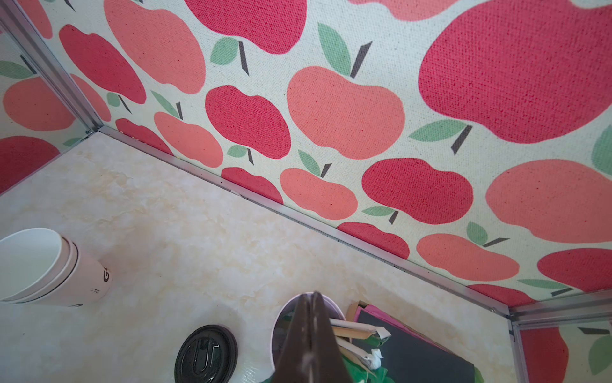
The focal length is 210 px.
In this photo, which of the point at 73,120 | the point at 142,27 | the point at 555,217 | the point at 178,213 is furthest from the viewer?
the point at 73,120

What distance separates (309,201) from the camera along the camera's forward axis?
1.717ft

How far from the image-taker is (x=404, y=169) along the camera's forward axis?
364mm

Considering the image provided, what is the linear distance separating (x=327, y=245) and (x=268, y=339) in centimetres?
20.9

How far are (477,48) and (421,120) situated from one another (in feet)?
0.30

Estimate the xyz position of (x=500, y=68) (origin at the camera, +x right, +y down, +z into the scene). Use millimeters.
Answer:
(207, -115, 232)

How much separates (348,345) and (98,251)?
0.50 m

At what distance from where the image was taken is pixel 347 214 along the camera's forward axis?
0.50 meters

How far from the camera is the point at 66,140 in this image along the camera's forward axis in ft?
1.93

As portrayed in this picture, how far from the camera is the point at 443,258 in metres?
0.48

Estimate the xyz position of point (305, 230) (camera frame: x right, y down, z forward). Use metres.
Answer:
(-0.009, 0.110, 0.515)

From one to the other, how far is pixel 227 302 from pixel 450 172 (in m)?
0.45

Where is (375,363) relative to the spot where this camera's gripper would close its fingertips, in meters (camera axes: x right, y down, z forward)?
(0.065, 0.116, 0.116)

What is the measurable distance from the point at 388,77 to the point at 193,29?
11.76 inches

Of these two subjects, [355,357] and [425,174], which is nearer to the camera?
[355,357]

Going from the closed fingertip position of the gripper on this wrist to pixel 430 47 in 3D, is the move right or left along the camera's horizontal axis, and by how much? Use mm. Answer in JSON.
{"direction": "right", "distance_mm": 137}

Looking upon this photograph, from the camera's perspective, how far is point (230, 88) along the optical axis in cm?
37.9

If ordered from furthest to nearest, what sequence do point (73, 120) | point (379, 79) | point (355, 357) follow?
point (73, 120) → point (379, 79) → point (355, 357)

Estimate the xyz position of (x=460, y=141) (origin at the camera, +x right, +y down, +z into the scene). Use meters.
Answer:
(0.211, -0.053, 0.299)

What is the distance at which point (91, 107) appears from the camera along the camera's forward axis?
22.94 inches

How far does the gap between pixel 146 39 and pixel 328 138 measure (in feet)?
1.16

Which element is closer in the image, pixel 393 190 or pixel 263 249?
pixel 393 190

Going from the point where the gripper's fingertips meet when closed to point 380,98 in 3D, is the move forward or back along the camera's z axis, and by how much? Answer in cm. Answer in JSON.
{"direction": "forward", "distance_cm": 20.5}

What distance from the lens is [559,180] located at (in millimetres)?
285

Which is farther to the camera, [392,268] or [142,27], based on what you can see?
[392,268]

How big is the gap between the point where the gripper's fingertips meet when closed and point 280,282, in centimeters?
38.3

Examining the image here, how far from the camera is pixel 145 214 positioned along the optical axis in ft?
1.58
